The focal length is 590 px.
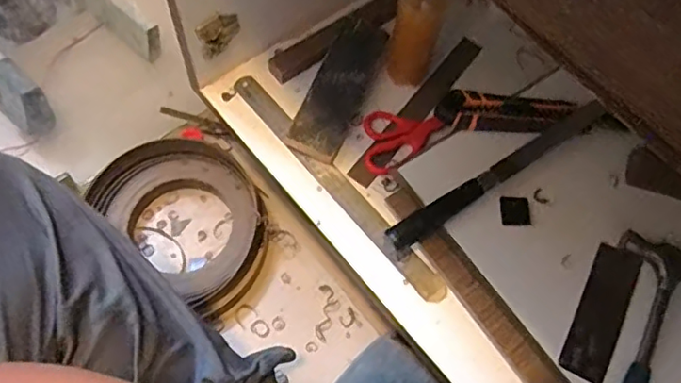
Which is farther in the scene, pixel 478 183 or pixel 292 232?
pixel 292 232

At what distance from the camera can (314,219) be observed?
2.109 feet

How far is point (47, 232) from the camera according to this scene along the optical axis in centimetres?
45.3

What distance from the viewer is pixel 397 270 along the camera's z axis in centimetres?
62.2

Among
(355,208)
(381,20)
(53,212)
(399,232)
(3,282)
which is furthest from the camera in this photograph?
(381,20)

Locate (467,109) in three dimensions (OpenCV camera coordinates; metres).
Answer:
(0.137, -0.088, 0.642)

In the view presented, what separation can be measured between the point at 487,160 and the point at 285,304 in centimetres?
31.0

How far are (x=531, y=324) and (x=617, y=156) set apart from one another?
0.692 ft

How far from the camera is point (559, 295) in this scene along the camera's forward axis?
1.893 ft

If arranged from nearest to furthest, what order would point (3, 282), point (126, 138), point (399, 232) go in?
1. point (3, 282)
2. point (399, 232)
3. point (126, 138)

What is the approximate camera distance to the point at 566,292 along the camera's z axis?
57.8cm

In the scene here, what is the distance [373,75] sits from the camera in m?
0.70

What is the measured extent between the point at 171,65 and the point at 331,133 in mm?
396

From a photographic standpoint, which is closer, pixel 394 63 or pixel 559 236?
pixel 559 236

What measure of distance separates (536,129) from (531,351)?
0.23 m

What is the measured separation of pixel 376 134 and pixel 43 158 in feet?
1.59

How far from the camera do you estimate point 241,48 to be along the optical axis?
0.71 metres

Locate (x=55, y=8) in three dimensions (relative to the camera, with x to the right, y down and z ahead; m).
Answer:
(-0.453, -0.291, 0.943)

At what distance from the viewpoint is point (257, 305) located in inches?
29.35

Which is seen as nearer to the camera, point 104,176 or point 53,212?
point 53,212

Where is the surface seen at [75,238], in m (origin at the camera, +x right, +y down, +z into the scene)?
(-0.208, 0.037, 0.468)

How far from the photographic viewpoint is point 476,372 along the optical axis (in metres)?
0.57

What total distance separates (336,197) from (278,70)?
0.594 feet
